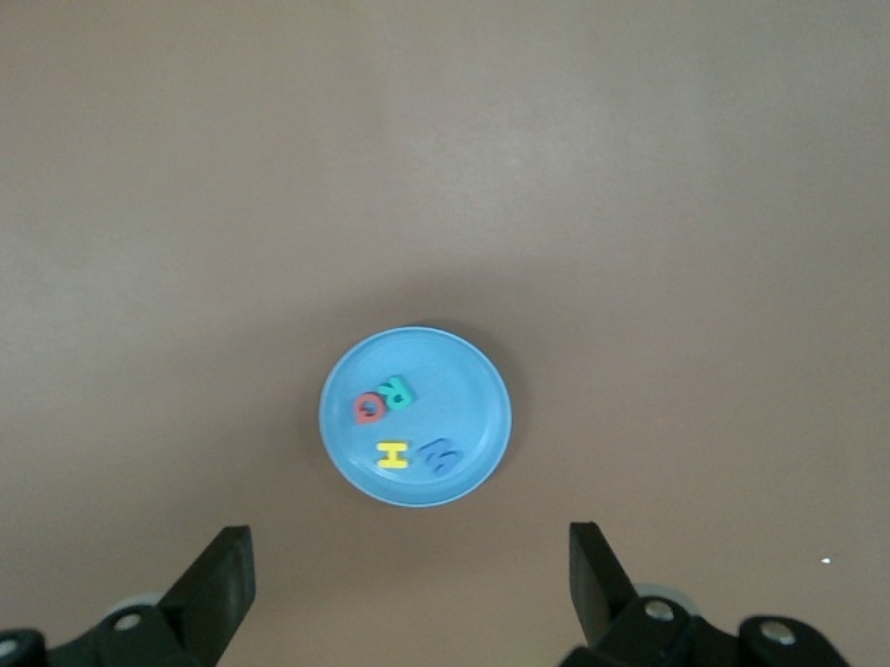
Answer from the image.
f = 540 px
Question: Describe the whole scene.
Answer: The camera looks down at a plain, brownish surface with soft shadows. Near the middle is a round blue item with red, green, yellow and blue letter shapes on it. Black gripper fingers reach in from the lower left and lower right, and a tiny white speck is visible on the right.

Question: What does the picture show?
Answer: A round blue plate holding a few colourful letter shapes sits on a plain brownish surface, with two black gripper fingers at the bottom edge.

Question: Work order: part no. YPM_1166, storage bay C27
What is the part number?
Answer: YPM_1166

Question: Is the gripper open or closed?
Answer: The gripper is open.

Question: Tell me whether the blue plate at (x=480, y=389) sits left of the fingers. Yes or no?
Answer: no

